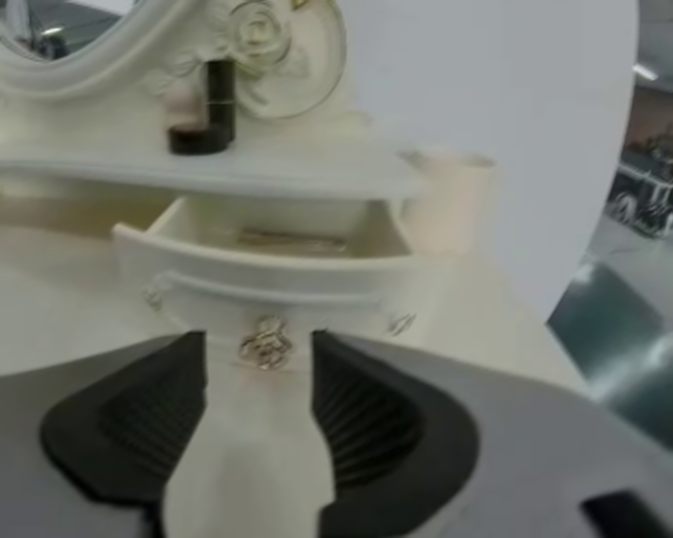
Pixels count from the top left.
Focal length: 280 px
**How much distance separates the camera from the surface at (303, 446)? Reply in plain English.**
Somewhere near 0.132 meters.

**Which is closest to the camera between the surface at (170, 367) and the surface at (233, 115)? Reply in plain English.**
The surface at (170, 367), it seems.

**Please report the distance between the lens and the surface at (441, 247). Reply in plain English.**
Maybe 0.258 meters.

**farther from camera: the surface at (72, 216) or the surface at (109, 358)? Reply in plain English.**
The surface at (72, 216), I'd say.

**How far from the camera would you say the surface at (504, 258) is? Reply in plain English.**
0.321 meters, roughly.

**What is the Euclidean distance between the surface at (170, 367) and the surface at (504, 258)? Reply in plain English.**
Just about 0.345 meters.

